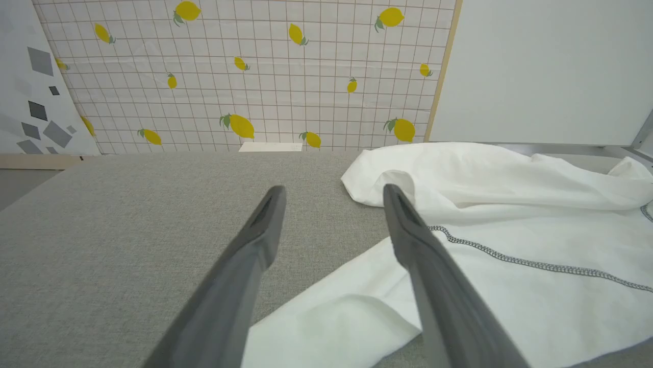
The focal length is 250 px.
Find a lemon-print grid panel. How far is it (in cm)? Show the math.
Location: (255, 76)
Edges: (62, 77), (439, 77)
Span in the image = 439 − 62 = 377 px
Physical span ≈ 125.7 cm
Distance = focal length × physical span / span in the image = 250 × 125.7 / 377 = 83.4 cm
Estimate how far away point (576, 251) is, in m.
0.227
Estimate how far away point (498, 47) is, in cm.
92.8
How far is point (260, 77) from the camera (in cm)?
81.9
